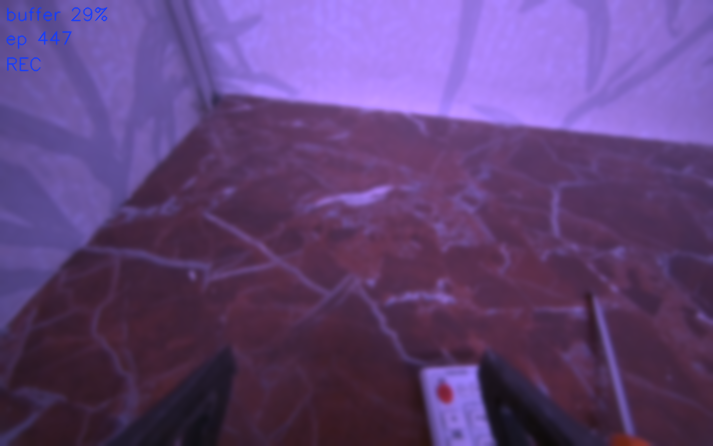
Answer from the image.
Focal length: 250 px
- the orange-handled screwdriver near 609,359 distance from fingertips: 18.8 centimetres
